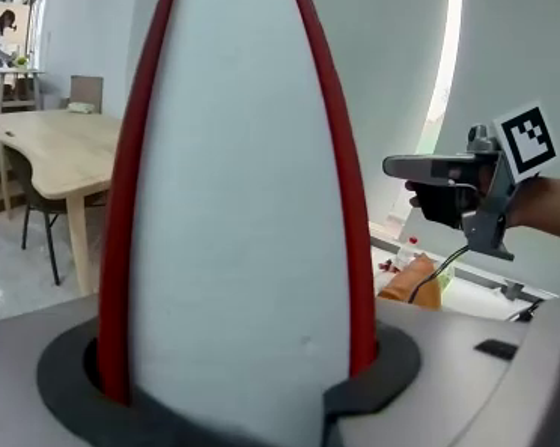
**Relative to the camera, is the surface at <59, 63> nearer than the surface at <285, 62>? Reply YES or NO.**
NO

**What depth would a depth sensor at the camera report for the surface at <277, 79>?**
approximately 6.5 centimeters

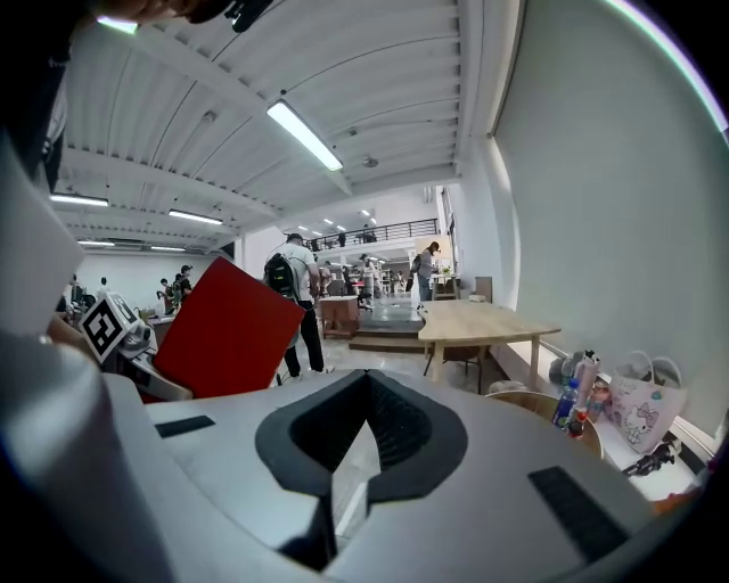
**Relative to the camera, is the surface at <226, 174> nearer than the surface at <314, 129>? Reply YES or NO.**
NO

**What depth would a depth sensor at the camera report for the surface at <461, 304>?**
approximately 164.3 centimeters

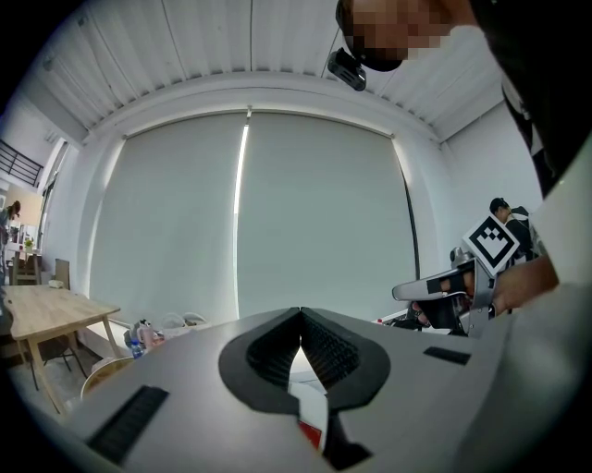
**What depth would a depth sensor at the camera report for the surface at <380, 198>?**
approximately 117.2 centimeters

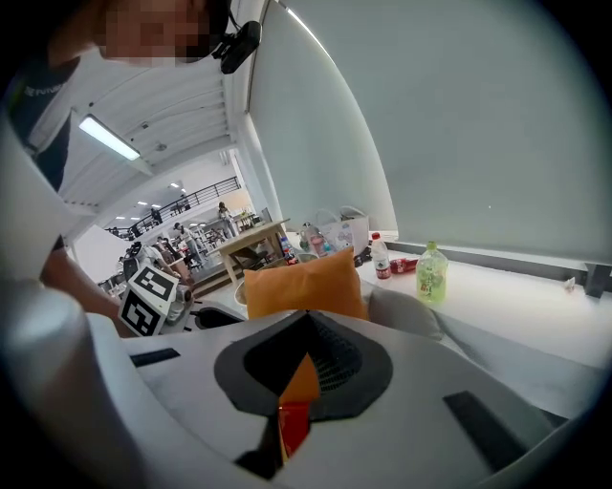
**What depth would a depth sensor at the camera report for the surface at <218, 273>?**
approximately 264.3 centimeters

